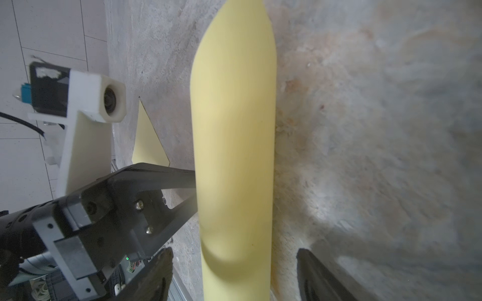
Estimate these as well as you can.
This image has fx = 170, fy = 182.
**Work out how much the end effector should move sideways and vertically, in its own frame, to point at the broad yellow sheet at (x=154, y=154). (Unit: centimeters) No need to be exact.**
left: 13, then down: 3

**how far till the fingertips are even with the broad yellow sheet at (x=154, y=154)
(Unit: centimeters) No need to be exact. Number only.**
19

